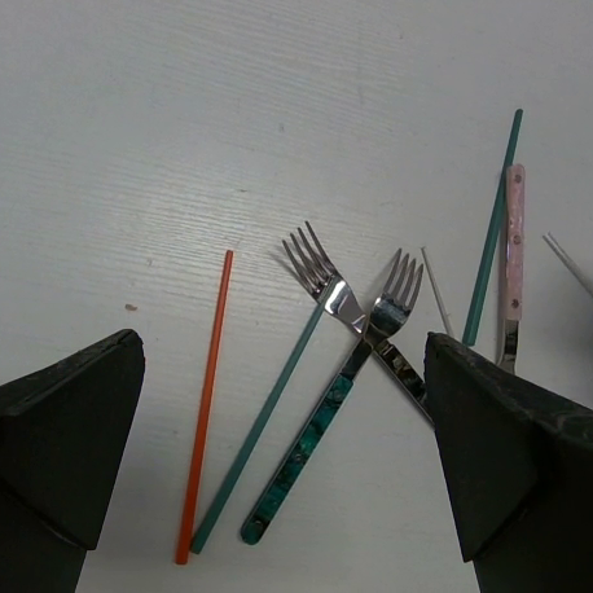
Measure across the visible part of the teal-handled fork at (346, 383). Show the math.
Actual size ≈ 20.6 cm
Edge pixels: (257, 542), (415, 263)
Apparent size = √((415 − 257)² + (542 − 263)²) = 321 px
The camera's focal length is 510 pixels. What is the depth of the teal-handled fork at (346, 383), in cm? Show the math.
Distance = focal length × actual size ÷ apparent size = 510 × 20.6 ÷ 321 = 32.7 cm
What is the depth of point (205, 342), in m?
0.313
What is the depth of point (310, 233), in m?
0.337
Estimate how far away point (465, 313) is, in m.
0.361
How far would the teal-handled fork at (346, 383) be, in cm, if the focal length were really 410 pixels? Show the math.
Distance = focal length × actual size ÷ apparent size = 410 × 20.6 ÷ 321 = 26.3 cm
